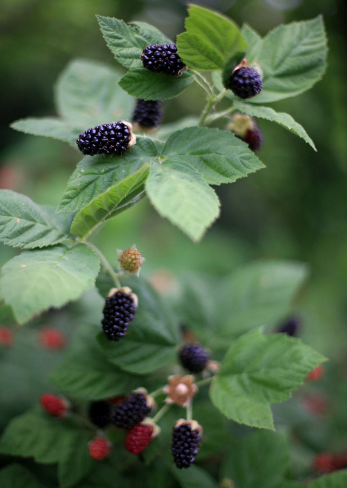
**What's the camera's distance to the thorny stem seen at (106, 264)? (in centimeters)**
approximately 27.7 cm

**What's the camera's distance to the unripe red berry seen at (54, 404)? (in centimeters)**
approximately 30.7 cm

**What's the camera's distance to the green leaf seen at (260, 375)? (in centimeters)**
approximately 27.9 cm

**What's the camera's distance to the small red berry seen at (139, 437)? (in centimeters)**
approximately 27.6 cm

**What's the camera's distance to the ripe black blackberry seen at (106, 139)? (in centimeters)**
approximately 25.8 cm

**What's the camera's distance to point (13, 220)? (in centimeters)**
approximately 26.2 cm

